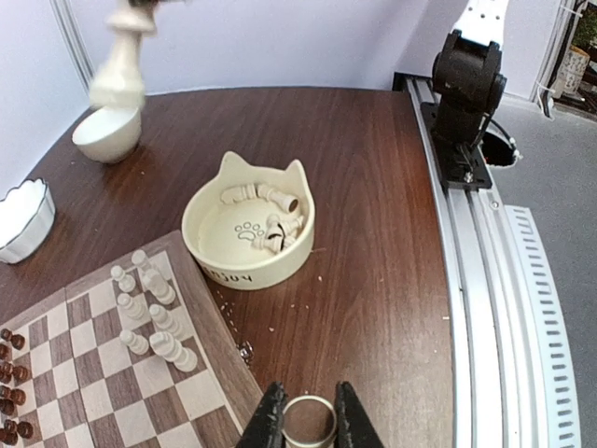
Which is nearer to us in this shot, the surface at (153, 410) or the surface at (83, 226)? the surface at (153, 410)
please estimate depth for the surface at (536, 297) 25.2 cm
Is the surface at (171, 379) further away from the camera than the surface at (373, 134)? no
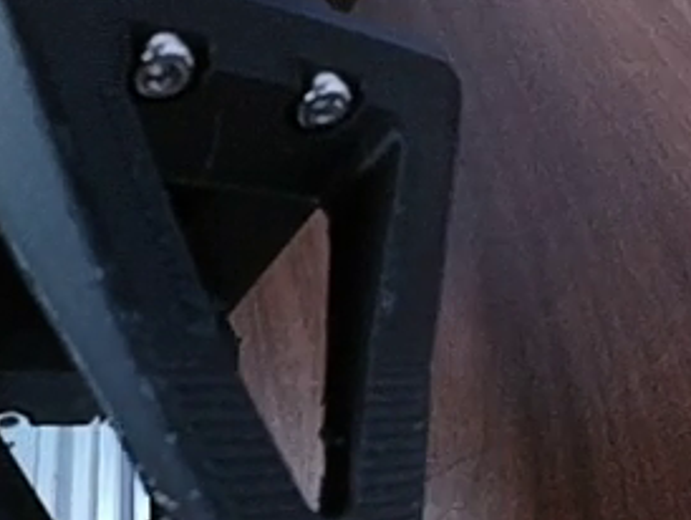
Which is nearer to us in this shot, the surface at (505, 195) or the surface at (109, 258)? the surface at (109, 258)
please estimate depth for the surface at (336, 21) 10.0 cm
Is the surface at (578, 1) further away from the camera than the surface at (155, 294)? yes
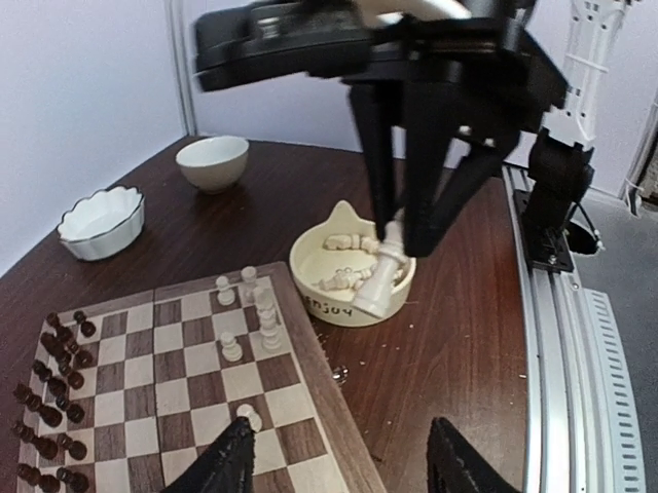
Which is nearer to us in this shot, the surface at (176, 422) or the surface at (587, 131)? the surface at (176, 422)
please estimate depth for the surface at (48, 144) 42.9 cm
Is the surface at (57, 285) further away from the camera than the surface at (192, 364)? yes
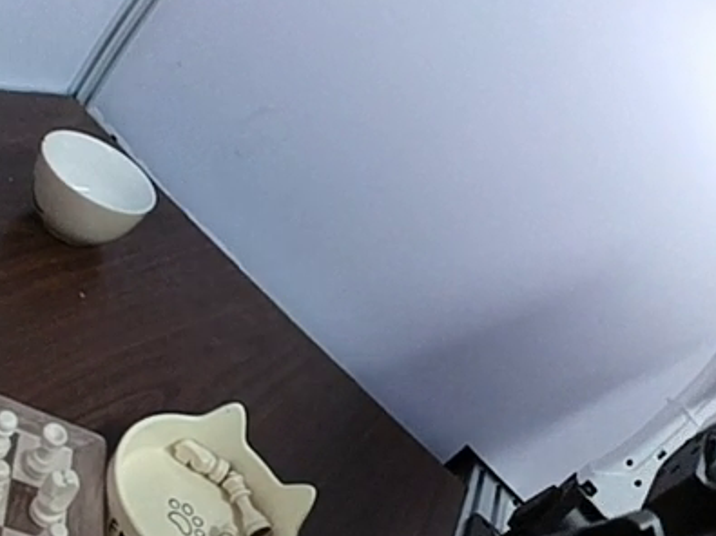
Which is nearer to us in this shot, the surface at (546, 279) or the surface at (392, 502)? the surface at (392, 502)
please estimate depth for the surface at (635, 348) 63.7 cm
